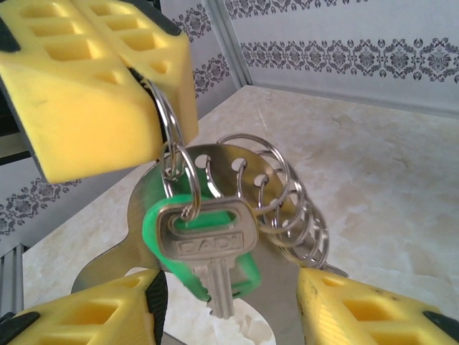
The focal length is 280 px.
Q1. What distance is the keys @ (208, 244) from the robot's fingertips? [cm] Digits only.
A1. 2

